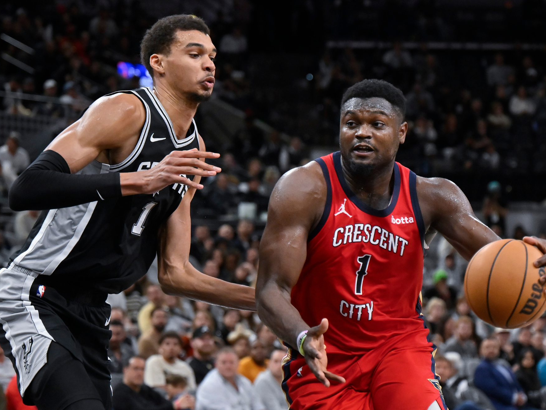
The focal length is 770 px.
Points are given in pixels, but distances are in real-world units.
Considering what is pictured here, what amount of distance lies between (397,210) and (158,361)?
5.04 metres

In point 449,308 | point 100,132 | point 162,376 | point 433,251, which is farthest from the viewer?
point 433,251

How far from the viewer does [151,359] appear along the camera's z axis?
8.24 meters

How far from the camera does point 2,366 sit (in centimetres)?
769

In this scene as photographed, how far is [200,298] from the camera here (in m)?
4.21

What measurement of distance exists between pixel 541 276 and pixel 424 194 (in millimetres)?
713

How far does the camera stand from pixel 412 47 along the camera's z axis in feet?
66.8

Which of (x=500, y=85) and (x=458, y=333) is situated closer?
(x=458, y=333)

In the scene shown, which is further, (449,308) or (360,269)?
(449,308)

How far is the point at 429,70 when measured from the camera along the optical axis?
1959cm

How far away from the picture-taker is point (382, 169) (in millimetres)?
3807

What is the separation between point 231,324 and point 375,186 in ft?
20.6

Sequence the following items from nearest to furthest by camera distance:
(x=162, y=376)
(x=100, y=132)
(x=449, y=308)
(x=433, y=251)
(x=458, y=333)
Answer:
(x=100, y=132) → (x=162, y=376) → (x=458, y=333) → (x=449, y=308) → (x=433, y=251)

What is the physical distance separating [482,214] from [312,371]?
40.3 feet

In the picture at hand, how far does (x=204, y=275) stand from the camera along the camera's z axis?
4.24m

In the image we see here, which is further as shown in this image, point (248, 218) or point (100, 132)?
point (248, 218)

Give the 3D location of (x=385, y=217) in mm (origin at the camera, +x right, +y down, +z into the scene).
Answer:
(553, 63, 3761)

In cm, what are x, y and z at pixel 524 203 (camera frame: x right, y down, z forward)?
(541, -4, 1641)

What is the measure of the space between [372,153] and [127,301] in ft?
23.6

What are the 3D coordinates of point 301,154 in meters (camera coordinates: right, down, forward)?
(0.61, -1.09, 16.45)

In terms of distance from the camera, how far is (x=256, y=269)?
37.9ft

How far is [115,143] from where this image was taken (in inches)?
145

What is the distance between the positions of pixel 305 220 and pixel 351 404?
887 millimetres
